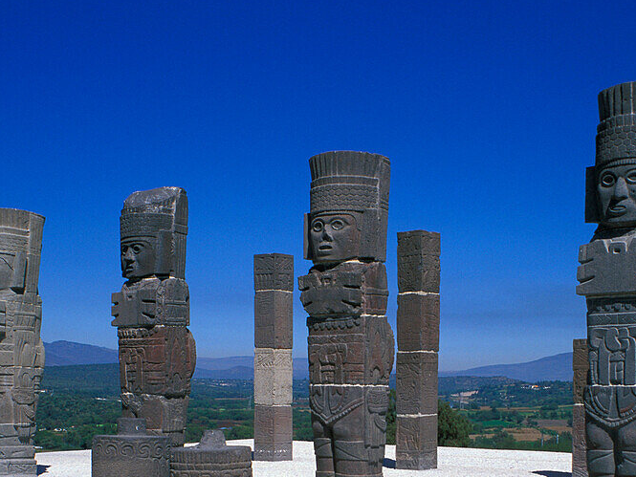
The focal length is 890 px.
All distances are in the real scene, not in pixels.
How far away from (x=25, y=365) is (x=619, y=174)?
939cm

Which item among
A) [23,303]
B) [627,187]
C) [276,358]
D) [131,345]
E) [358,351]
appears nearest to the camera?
[627,187]

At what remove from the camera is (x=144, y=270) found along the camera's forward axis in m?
11.7

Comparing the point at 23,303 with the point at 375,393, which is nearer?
the point at 375,393

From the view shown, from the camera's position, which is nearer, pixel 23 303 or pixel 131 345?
pixel 131 345

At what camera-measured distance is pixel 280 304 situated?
16803 mm

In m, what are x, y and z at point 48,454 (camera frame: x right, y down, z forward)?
(-5.41, 4.35, 17.98)

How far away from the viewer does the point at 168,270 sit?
11.8m

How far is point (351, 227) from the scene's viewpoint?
33.1 ft

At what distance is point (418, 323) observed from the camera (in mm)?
15070

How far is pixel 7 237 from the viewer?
13.8 meters

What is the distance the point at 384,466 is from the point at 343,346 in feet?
20.9

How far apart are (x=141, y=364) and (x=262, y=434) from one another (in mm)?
5655

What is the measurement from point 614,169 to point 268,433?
10.1 m

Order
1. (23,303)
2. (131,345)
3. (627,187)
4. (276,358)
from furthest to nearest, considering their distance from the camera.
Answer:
(276,358) → (23,303) → (131,345) → (627,187)

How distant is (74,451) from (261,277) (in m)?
6.10

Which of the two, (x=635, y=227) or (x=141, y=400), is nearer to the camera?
(x=635, y=227)

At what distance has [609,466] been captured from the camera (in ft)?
26.8

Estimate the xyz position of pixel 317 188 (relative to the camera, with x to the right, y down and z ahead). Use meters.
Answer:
(-0.01, -0.57, 10.36)

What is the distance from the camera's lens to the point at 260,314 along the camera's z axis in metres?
16.9

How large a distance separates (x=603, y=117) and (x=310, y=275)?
3.76 meters

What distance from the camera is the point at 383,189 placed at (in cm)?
1033

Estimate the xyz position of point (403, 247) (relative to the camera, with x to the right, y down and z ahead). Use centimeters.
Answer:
(147, 15, 1533)
